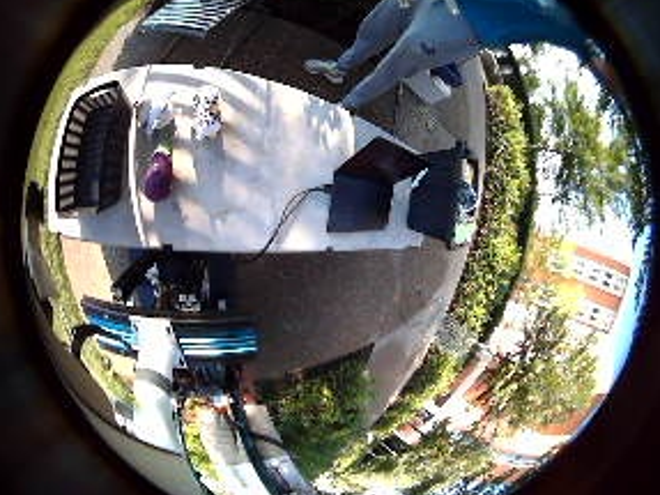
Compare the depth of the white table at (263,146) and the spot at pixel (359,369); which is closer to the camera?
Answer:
white table at (263,146)
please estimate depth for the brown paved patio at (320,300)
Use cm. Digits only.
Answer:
144.1
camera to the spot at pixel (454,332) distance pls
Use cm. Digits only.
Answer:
347.4
